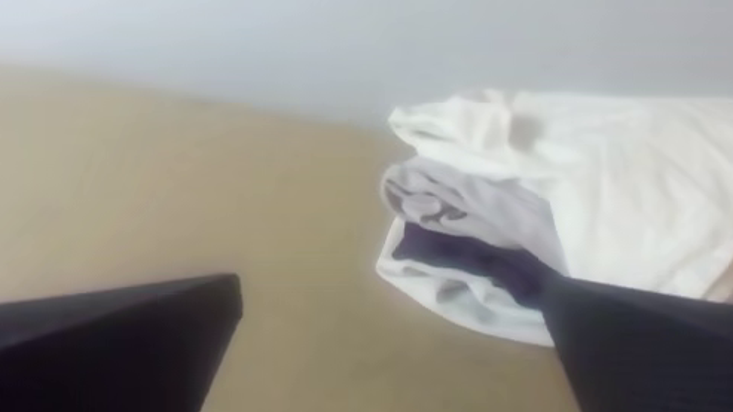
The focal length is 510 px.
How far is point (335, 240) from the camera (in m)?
0.39
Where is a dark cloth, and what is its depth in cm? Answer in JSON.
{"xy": [512, 266], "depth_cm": 33.1}
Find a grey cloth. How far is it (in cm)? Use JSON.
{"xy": [467, 206], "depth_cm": 34.2}
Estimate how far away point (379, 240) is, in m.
0.40
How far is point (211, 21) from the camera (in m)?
0.77
